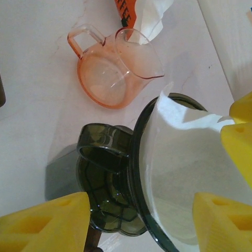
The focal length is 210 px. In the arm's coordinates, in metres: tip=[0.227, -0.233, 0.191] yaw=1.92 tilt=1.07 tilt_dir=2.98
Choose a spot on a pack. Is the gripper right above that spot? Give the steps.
Pack: at (123, 10)
Spot straight below the gripper: (130, 203)
Gap right in the image ≈ 0.087 m (measured parallel to the ground, though from here the point appears left of the landing spot)
Gap up in the image ≈ 0.353 m
Image right, in the arm's axes = (cos(yaw), sin(yaw)) = (cos(1.92), sin(1.92)) = (-0.342, 0.940)
Image up, in the arm's axes = (-sin(yaw), cos(yaw)) = (-0.940, -0.342)
Move = gap right × image right + gap up × image up = 0.087 × (-0.342, 0.940) + 0.353 × (-0.940, -0.342) = (-0.362, -0.039) m
New position = tip + move = (0.227, -0.233) + (-0.362, -0.039) = (-0.135, -0.272) m
Length of the move = √((-0.362)² + (-0.039)²) = 0.364 m
Lined up (within 0.02 m)? 0.364 ≥ 0.02, so no
